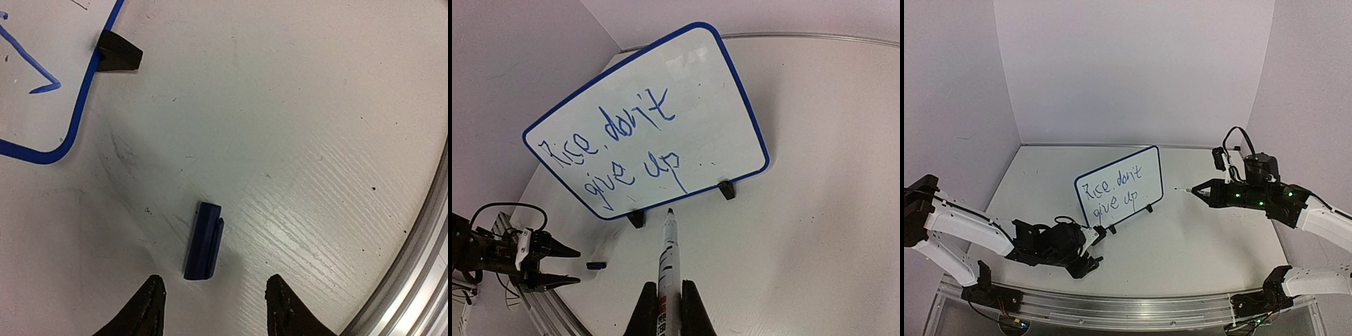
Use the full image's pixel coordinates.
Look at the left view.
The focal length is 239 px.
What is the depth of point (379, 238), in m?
0.128
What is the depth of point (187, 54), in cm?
14.3
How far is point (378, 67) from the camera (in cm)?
15.1
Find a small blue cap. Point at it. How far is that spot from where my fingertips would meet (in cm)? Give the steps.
Where the fingertips would meet: pixel (218, 284), depth ~ 9.4 cm
Small blue cap: pixel (204, 241), depth ~ 11.5 cm
Ahead = object depth - fingertip depth = 11.5 - 9.4 = 2.1 cm
Right of the fingertips ~ -0.7 cm
Down from the fingertips ~ -1.3 cm
Total distance = sqrt(ahead**2 + right**2 + down**2) = sqrt(2.1**2 + (-0.7)**2 + (-1.3)**2) = 2.6 cm
